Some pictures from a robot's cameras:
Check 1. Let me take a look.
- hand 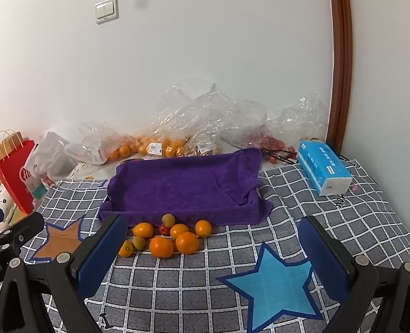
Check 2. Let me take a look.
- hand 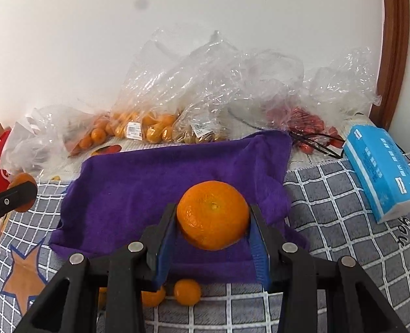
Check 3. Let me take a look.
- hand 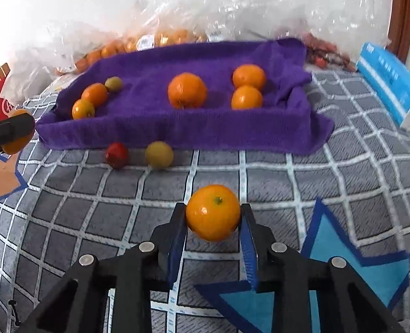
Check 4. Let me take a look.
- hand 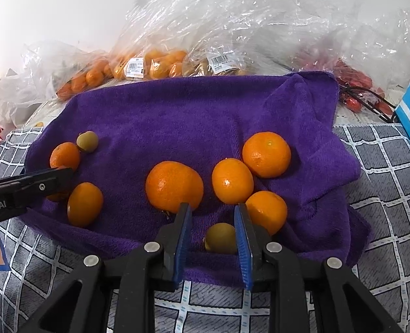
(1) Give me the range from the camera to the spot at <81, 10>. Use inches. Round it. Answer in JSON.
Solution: {"estimate_in": 12}
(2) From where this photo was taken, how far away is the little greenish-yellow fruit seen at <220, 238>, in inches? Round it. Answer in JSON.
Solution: {"estimate_in": 5}
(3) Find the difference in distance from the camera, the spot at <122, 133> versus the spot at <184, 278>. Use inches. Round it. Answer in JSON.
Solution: {"estimate_in": 4}
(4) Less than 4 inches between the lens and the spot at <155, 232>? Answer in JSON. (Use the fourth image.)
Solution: {"estimate": false}
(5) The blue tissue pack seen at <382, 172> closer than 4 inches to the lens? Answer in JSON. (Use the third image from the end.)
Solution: {"estimate": false}
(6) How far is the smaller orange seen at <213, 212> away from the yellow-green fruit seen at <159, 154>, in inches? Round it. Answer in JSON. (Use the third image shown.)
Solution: {"estimate_in": 3}
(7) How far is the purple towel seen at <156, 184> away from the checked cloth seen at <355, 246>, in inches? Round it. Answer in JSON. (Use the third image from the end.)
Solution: {"estimate_in": 12}
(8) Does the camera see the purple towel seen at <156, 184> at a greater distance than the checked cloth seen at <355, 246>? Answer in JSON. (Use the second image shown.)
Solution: {"estimate": true}
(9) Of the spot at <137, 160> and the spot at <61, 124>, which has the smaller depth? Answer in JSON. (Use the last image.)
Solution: {"estimate": "spot at <137, 160>"}
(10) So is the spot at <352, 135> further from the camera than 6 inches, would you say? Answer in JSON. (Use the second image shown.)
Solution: {"estimate": true}
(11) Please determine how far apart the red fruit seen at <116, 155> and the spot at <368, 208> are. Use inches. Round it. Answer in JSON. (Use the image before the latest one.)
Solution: {"estimate_in": 9}
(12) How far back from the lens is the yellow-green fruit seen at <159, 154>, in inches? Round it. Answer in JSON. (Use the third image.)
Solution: {"estimate_in": 7}
